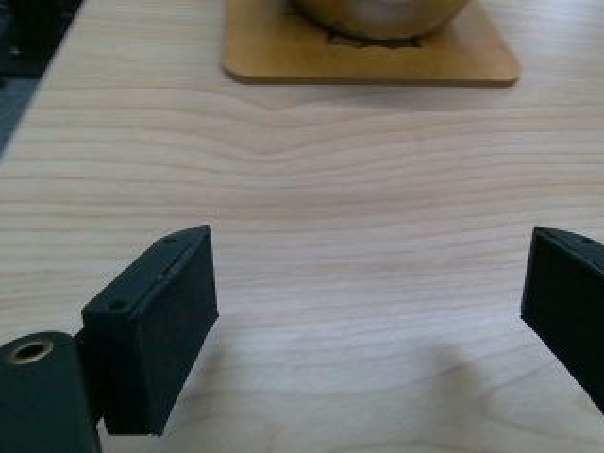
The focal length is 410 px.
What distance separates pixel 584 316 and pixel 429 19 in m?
0.152

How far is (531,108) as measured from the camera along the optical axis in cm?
17.6

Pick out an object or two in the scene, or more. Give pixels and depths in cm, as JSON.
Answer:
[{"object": "coaster", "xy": [369, 57], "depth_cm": 18.6}]

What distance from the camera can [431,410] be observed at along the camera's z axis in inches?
4.04

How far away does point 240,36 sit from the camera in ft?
0.628

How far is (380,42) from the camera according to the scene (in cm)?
19.3

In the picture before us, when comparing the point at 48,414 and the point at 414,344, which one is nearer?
the point at 48,414

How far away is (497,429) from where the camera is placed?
0.100 metres

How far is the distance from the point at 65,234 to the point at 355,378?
9.7 cm

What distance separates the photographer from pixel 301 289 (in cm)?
12.1

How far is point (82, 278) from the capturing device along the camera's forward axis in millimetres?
122

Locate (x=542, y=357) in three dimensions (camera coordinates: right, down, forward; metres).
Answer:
(0.068, 0.037, 0.111)

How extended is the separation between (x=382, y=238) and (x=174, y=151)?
8.1cm

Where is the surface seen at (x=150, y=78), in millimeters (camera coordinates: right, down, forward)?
(-63, -62, 177)

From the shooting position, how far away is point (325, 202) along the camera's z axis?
0.141m

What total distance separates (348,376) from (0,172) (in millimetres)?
132

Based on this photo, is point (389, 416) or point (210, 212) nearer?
point (389, 416)

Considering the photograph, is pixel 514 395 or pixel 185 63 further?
pixel 185 63
